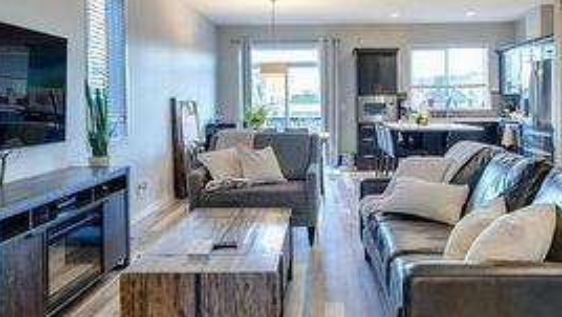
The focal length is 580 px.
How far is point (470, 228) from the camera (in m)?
2.621
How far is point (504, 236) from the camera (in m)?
2.262
